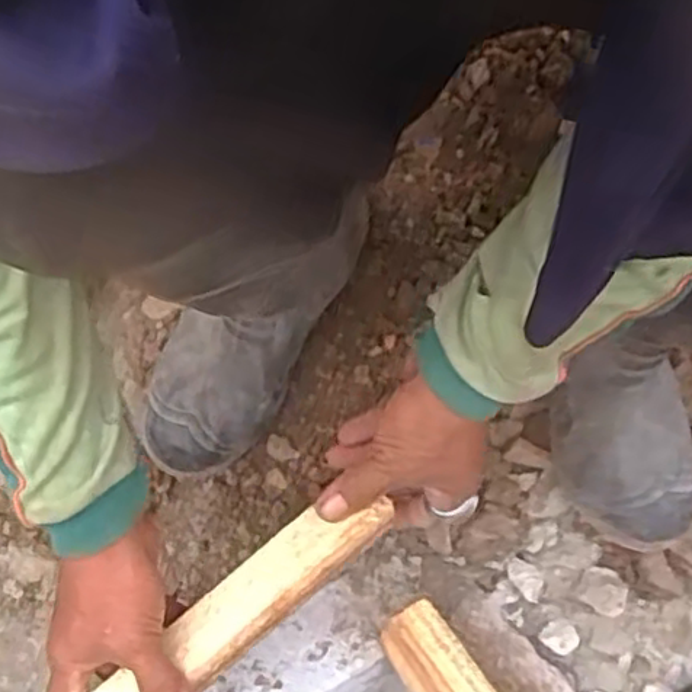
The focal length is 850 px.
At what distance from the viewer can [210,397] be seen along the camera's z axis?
0.65 meters

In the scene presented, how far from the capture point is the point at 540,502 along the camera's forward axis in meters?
0.68

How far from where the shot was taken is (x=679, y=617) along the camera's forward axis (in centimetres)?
63.6

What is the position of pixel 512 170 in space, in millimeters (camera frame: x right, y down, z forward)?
(131, -133, 750)

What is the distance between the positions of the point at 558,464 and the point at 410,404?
0.20 m

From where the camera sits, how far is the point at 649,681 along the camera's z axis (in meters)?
0.61

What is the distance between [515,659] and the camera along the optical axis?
2.010 ft

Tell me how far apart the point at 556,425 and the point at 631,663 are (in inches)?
7.32

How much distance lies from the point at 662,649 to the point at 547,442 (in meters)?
0.18

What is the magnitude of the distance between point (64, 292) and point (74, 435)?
0.238ft

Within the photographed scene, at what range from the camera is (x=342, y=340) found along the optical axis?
71.0cm

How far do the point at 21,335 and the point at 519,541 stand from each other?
0.43 m

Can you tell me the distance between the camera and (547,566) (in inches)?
26.20

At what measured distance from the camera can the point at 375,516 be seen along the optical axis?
524 mm

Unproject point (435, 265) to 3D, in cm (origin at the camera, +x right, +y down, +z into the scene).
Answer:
(6.8, -5.7, 71.7)

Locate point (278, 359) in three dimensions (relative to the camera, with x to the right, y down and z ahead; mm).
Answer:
(-53, 15, 659)

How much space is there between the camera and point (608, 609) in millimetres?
629
